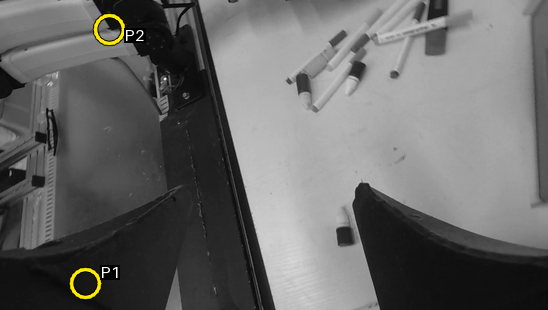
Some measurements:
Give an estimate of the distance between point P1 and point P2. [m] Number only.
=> 0.488
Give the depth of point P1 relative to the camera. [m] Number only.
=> 0.066
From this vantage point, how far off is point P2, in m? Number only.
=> 0.437
